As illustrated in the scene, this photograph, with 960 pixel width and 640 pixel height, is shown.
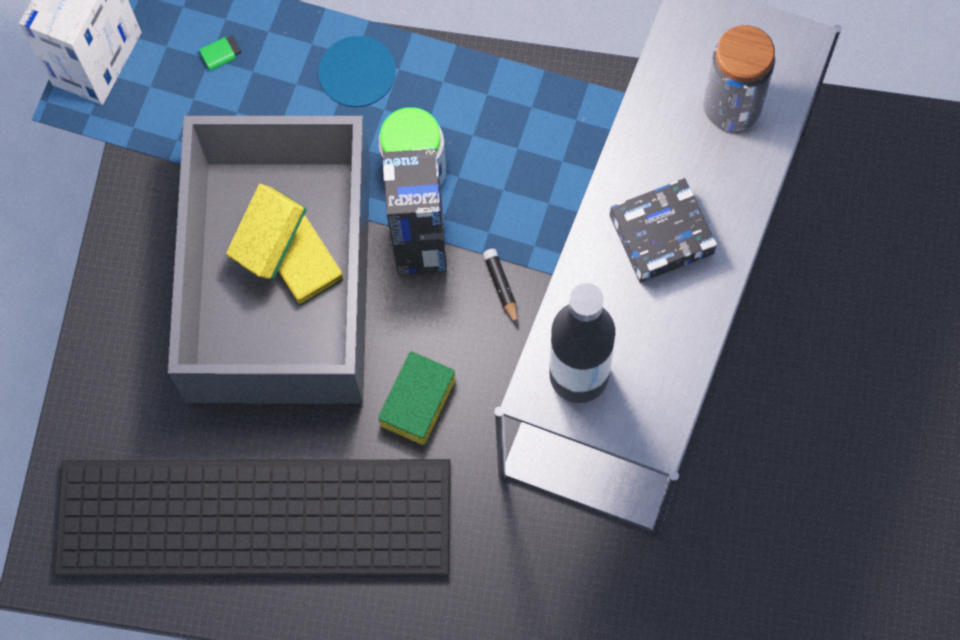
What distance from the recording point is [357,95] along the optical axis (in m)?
2.276

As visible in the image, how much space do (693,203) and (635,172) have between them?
77 mm

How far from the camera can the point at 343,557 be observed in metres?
2.094

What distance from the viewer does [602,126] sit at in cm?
226.1

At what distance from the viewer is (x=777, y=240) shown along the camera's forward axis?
221.5cm

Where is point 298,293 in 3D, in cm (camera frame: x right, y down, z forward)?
(-20.6, -3.0, 217.4)

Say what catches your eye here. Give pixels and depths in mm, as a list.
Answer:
- box (415, 210): 2029 mm
- bottle (581, 346): 1727 mm

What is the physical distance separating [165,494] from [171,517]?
2.7cm

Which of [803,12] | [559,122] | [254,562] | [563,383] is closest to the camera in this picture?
[563,383]

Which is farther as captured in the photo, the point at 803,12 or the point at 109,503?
the point at 803,12

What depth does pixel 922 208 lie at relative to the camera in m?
2.224

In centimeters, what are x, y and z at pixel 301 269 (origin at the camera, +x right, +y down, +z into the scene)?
(-20.3, -5.8, 218.3)

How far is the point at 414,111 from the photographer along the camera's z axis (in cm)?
215.4

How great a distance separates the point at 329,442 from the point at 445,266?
0.241 metres

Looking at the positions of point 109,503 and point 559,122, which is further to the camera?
point 559,122

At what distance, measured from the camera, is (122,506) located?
6.946ft

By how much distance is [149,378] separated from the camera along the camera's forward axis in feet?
7.151

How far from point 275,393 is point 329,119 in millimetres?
312
